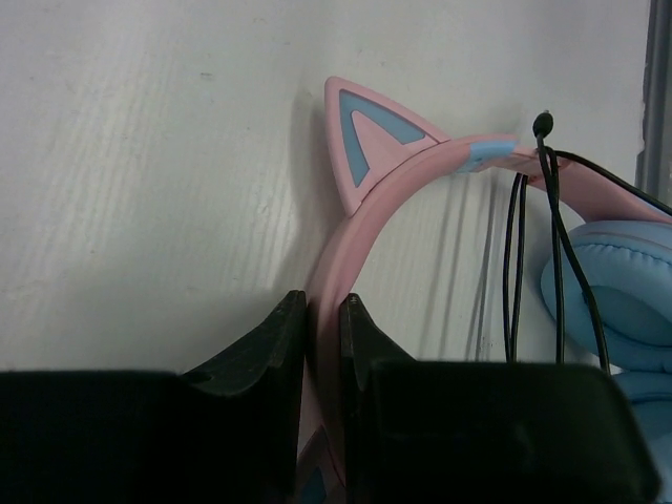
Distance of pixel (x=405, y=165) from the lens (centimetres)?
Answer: It's about 14.2 cm away.
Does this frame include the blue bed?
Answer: Nope.
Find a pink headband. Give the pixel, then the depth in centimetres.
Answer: (x=391, y=173), 14.0 cm
